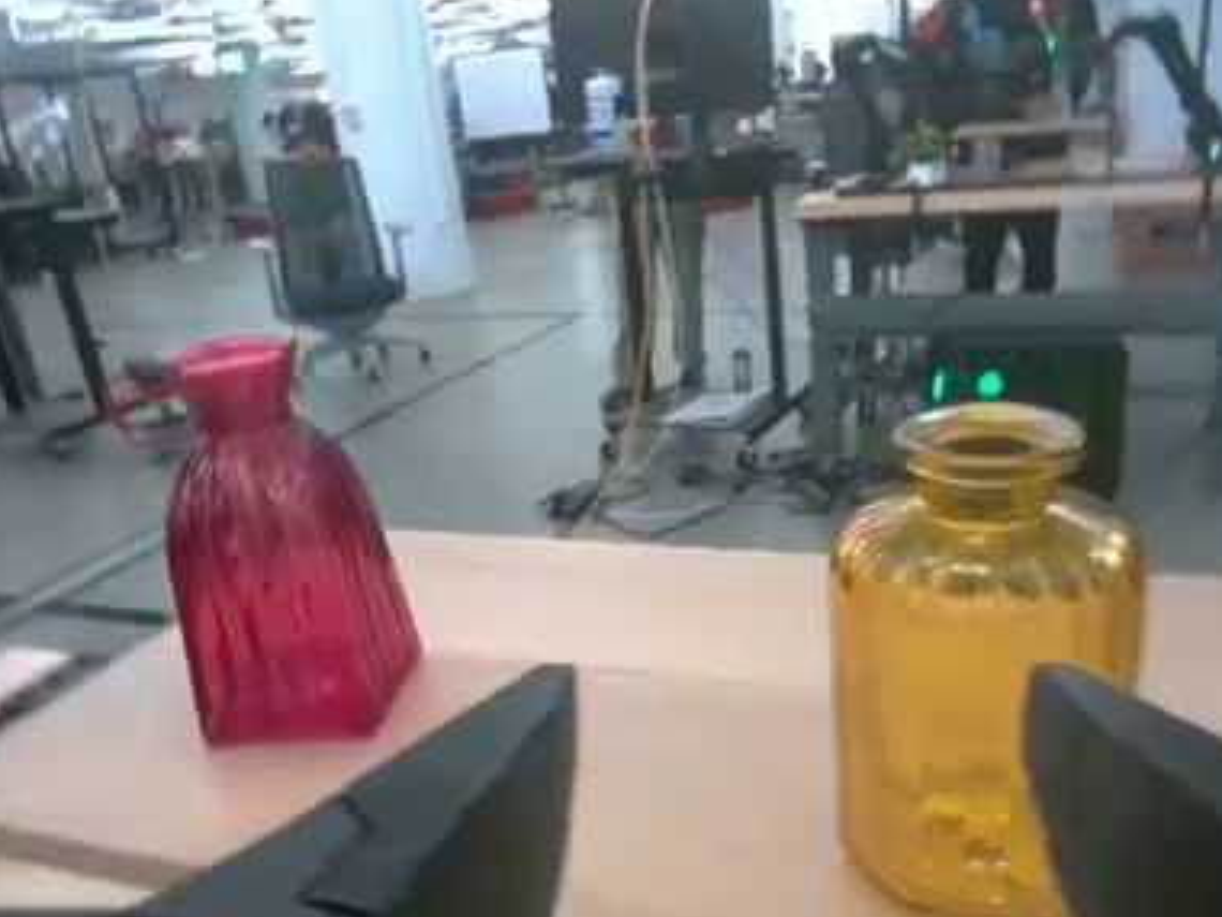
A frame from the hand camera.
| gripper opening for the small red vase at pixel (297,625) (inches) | 2 |
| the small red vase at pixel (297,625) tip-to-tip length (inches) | 4 |
